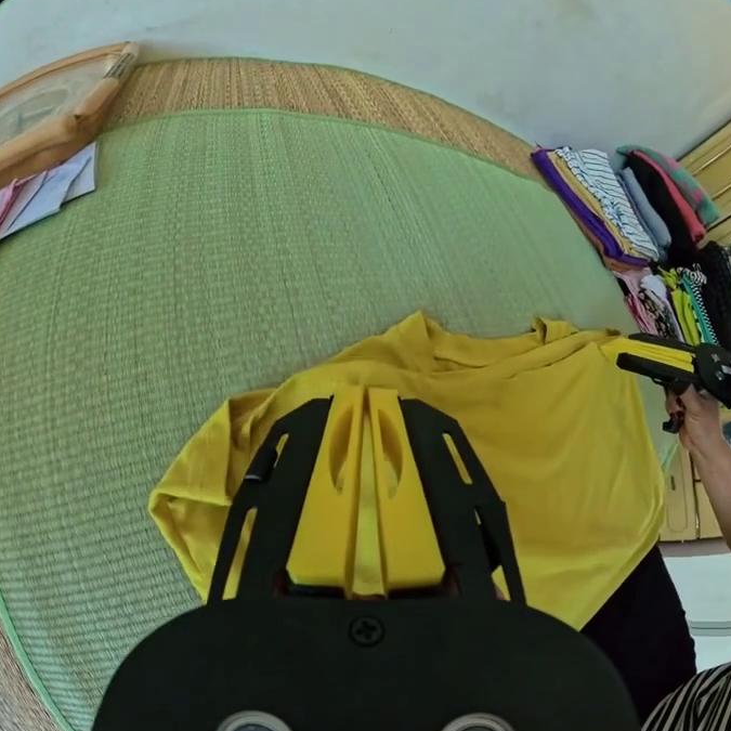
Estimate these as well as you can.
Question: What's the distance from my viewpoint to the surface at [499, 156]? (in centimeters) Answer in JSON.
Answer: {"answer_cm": 65.2}

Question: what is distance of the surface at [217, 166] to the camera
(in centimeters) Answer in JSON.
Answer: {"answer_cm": 31.1}

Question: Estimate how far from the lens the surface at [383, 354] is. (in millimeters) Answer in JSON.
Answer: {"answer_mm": 290}

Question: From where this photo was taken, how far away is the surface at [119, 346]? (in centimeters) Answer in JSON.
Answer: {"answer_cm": 20.8}

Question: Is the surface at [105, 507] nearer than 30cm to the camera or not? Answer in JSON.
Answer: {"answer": true}

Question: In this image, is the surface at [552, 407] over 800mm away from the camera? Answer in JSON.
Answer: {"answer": false}

